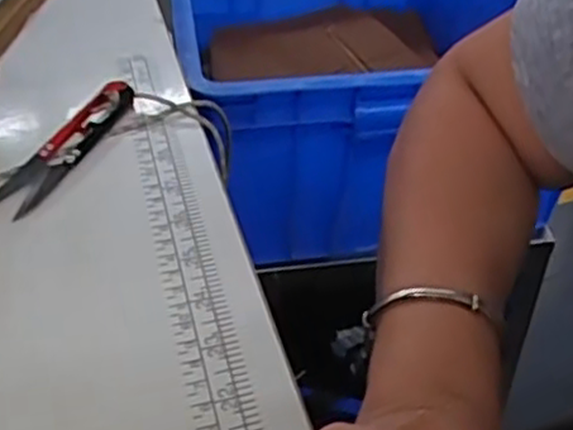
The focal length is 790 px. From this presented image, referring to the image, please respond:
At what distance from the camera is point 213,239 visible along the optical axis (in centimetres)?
35.9

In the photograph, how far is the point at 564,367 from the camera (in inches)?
45.63

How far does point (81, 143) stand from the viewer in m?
0.41

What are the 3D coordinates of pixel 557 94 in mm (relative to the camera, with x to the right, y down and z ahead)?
(122, -54, 344)

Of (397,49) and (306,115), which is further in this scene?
(397,49)

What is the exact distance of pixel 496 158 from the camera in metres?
0.38

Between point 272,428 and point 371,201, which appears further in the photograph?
point 371,201

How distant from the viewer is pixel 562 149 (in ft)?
1.17

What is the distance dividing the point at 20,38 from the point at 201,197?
8.26 inches

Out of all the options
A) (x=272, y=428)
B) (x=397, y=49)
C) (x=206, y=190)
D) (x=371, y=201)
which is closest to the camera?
(x=272, y=428)

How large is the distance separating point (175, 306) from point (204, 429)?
6.0 centimetres

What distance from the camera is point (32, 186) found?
1.236ft

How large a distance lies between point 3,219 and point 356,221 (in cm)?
38.3

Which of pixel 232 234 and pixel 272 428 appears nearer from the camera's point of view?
pixel 272 428

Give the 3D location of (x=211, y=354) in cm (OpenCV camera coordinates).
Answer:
(-2.9, 5.4, 31.1)

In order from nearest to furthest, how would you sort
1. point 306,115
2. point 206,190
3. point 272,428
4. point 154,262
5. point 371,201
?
point 272,428
point 154,262
point 206,190
point 306,115
point 371,201

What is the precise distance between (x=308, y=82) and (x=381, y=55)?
323mm

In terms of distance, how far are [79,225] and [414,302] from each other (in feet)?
0.51

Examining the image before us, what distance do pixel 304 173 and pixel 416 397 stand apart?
1.212ft

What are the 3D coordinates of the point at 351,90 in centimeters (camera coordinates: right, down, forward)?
(4.9, -9.5, 59.5)

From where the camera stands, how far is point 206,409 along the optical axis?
0.29 meters

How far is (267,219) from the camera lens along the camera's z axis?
2.227 ft

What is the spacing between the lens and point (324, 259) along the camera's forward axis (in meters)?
0.72
